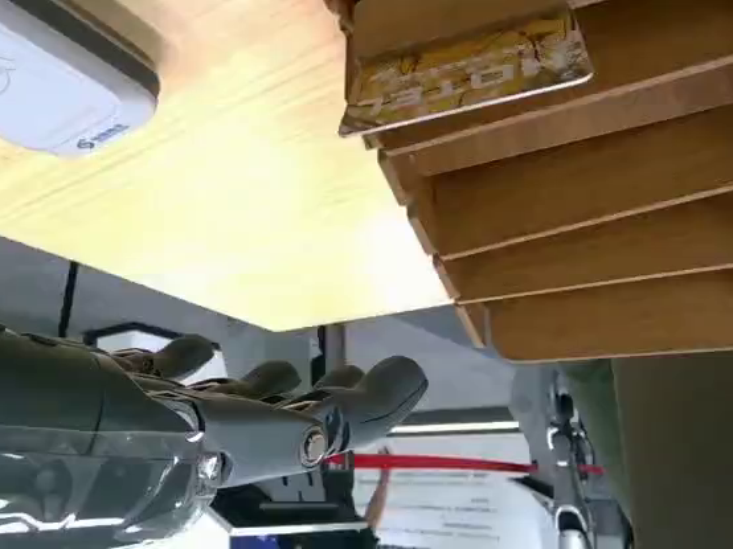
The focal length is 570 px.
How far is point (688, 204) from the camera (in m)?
0.19
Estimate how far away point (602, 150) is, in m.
0.18
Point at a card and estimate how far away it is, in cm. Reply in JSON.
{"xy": [467, 69], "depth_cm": 13.2}
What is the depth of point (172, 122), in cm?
32.4
